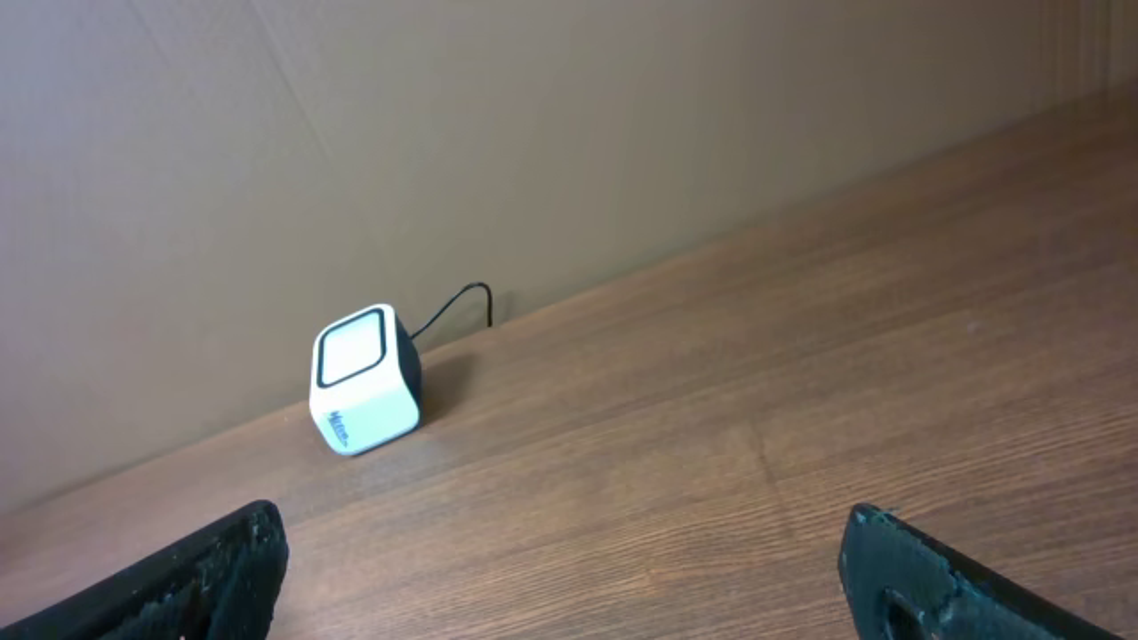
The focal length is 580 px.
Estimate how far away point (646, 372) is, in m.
0.453
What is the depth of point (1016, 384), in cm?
30.5
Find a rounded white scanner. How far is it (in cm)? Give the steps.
Pixel: (365, 392)
Edges: (310, 403), (417, 357)
Size in pixels = √((417 − 310)² + (403 − 357)²) = 116 px
Physical size ≈ 10.0 cm
Depth = focal length × physical size / size in pixels = 580 × 10.0 / 116 = 50.0 cm
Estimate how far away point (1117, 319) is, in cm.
31.5
